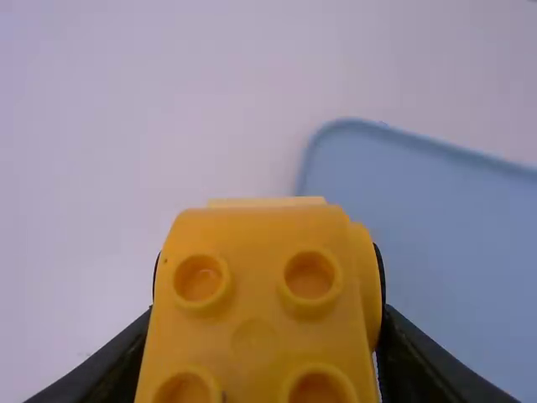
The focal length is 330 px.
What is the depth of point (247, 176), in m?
0.22
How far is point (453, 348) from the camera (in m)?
0.19
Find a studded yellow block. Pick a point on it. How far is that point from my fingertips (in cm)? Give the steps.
Where the fingertips would meet: pixel (271, 326), depth ~ 9.5 cm
Studded yellow block: pixel (265, 315), depth ~ 6.4 cm
Ahead = object depth - fingertip depth = 6.4 - 9.5 = -3.1 cm
Right of the fingertips ~ -0.1 cm
Down from the fingertips ~ -1.4 cm
Straight-line distance = sqrt(ahead**2 + right**2 + down**2) = sqrt((-3.1)**2 + (-0.1)**2 + (-1.4)**2) = 3.4 cm
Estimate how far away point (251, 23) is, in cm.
26.0
